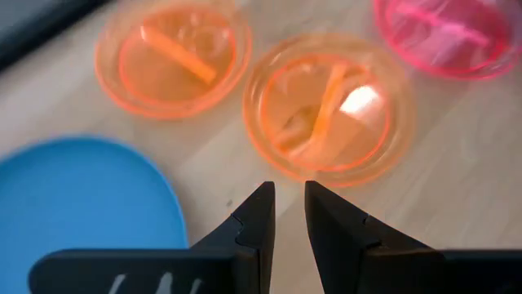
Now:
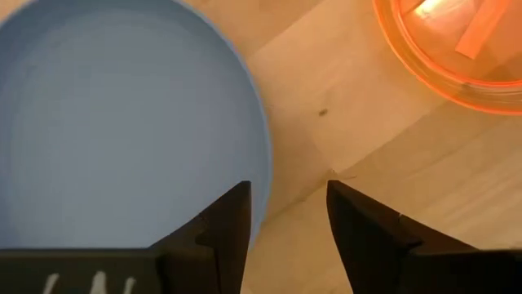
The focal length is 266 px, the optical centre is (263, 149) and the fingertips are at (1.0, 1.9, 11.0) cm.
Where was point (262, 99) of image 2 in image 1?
[182, 200]
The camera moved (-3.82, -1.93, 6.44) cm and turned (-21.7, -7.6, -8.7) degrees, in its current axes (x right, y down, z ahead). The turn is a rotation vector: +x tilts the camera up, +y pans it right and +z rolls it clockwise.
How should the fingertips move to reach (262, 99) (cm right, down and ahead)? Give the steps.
In image 1: (182, 200)
Lens distortion: small
Corrected for the turn = (182, 200) rotated by (21.7, 7.6, 8.7) degrees = (220, 88)
Shift in x = 220 - 262 = -42 px
Pixels from centre = 220 - 263 = -43 px
Depth = (focal length * move right - pixels from centre * move ahead) / shift = (266 * (-3.82) - (-43) * 6.44) / (-42) = (-1016.12 - (-276.92)) / (-42) = -739.2 / (-42) = 17.6 cm
Right of the camera = (x - centre x) * depth / focal length = (262 - 263) * 17.6 / 266 = -0.1 cm
Down from the camera = (y - centre y) * depth / focal length = (99 - 149) * 17.6 / 266 = -3.3 cm
Offset = (right, down, depth) - fingertips = (-0.1, -3.3, 17.6) - (1.0, 1.9, 11.0) = (-1.1, -5.2, 6.6) cm
Is that point where the fingertips would close? no
